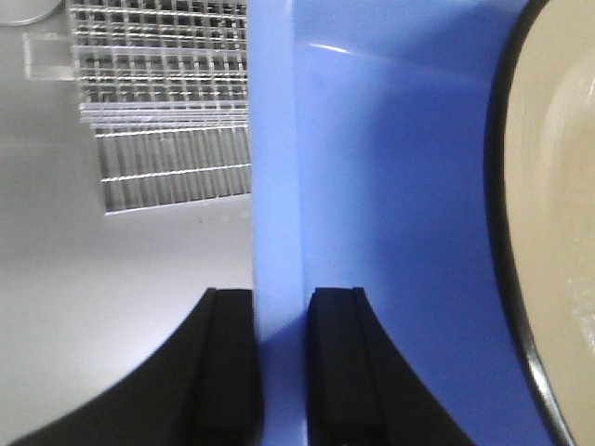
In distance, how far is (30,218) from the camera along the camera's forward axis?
39.25 inches

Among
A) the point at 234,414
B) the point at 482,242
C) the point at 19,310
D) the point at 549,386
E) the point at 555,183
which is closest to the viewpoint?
the point at 234,414

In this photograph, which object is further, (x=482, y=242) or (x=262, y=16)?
(x=482, y=242)

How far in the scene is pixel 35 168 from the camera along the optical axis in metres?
1.010

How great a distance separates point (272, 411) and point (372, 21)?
16.0 cm

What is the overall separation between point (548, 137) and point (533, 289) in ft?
0.182

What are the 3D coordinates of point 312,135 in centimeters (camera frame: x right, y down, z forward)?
(1.1, -2.7, 19.2)

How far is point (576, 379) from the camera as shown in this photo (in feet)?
0.405

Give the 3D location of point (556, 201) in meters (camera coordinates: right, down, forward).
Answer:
(0.089, 0.000, 0.152)

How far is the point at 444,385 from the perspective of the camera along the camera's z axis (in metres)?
0.173

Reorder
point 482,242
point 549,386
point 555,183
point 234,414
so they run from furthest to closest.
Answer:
point 482,242 > point 555,183 > point 549,386 > point 234,414

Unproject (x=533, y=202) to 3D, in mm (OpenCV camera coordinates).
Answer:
(68, 0, 128)

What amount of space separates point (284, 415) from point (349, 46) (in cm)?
16.1

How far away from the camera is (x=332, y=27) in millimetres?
195

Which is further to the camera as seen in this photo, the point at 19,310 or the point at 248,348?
the point at 19,310

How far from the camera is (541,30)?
14.1 centimetres

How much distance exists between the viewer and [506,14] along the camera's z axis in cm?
19.2

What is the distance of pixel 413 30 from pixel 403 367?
16.1 cm

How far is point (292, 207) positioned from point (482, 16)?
0.140 m

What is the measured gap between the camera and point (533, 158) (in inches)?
5.25

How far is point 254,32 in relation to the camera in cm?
11.8

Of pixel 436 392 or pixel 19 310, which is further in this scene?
pixel 19 310

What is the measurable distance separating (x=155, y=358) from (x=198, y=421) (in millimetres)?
14
